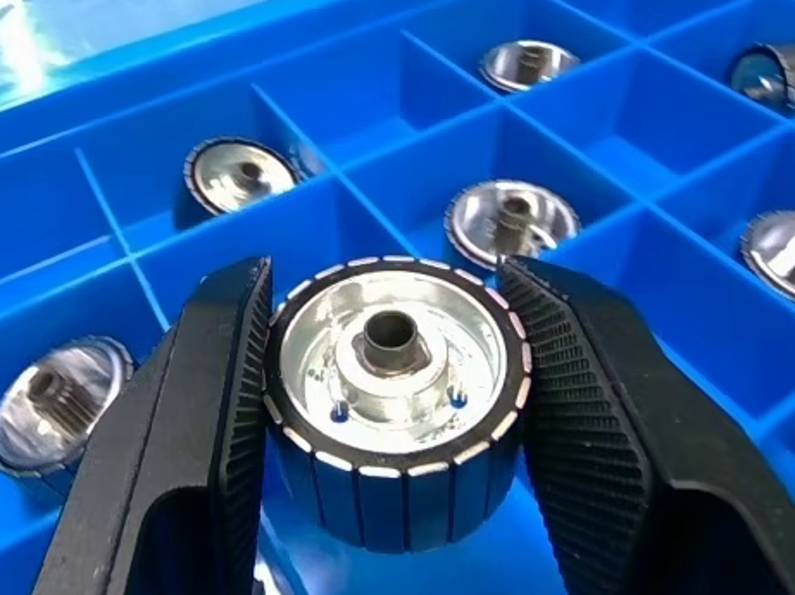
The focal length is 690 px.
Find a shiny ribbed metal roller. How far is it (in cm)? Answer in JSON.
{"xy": [395, 395], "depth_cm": 7.8}
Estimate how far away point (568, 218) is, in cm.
17.5
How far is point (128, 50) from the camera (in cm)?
18.8
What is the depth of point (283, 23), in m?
0.200
